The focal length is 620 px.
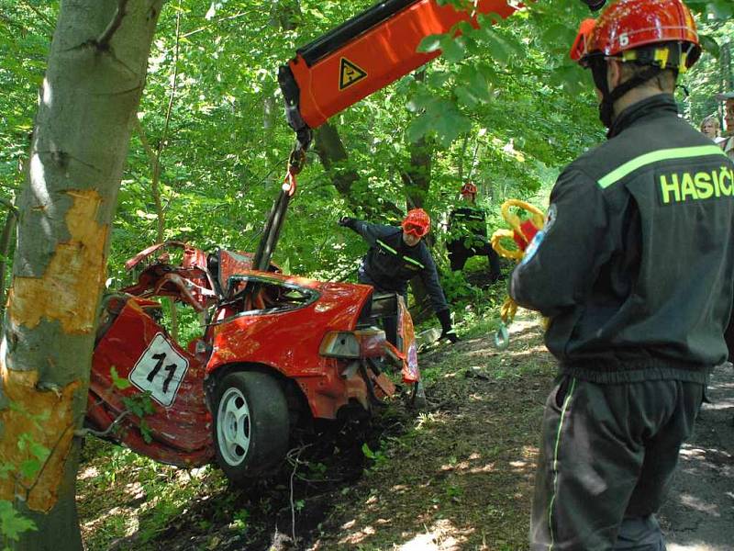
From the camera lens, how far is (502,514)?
3609 mm

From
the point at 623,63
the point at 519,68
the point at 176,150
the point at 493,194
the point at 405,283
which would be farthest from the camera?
the point at 493,194

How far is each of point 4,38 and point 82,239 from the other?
16.2 feet

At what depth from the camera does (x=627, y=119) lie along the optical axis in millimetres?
2035

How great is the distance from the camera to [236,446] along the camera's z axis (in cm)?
416

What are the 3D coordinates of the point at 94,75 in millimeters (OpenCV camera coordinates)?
(-1392, -1018, 3137)

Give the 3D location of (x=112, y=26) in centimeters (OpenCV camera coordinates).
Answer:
(-126, -123, 305)

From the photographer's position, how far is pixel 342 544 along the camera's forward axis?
3.67 meters

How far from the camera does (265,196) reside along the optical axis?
8.32 m

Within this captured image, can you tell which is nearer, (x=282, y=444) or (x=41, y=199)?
(x=41, y=199)

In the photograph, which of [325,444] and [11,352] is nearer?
[11,352]

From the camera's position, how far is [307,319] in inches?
167

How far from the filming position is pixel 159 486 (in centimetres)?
559

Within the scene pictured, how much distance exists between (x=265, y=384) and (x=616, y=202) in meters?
2.79

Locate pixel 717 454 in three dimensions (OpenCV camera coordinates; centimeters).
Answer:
(234, 120, 412)

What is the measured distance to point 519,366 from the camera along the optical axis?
6.05 meters

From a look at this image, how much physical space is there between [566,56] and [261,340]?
262 cm

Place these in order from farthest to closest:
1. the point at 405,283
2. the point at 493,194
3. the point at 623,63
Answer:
the point at 493,194, the point at 405,283, the point at 623,63

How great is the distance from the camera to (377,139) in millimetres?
10352

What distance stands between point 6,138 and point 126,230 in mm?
2018

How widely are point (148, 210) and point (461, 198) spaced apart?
4811 mm

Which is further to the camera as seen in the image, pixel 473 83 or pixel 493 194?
pixel 493 194

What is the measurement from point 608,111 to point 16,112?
8.97m
